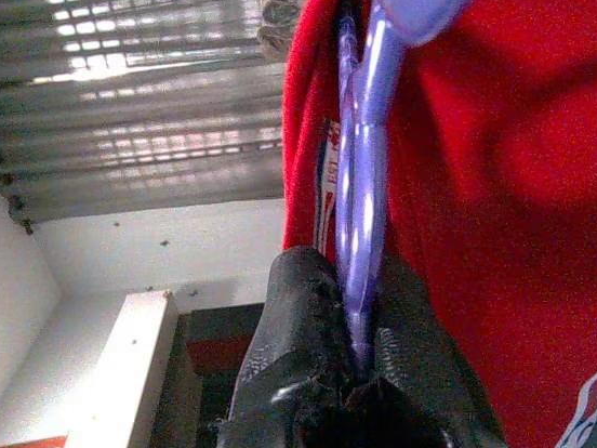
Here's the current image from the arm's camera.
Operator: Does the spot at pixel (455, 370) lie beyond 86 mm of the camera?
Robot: no
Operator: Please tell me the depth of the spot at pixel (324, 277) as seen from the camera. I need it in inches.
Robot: ~2.9 in
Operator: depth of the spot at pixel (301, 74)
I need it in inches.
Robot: ~4.1 in
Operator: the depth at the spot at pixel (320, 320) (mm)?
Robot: ~66 mm
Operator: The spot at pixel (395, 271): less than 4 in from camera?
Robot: yes
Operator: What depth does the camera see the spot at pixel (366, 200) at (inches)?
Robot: ~2.6 in
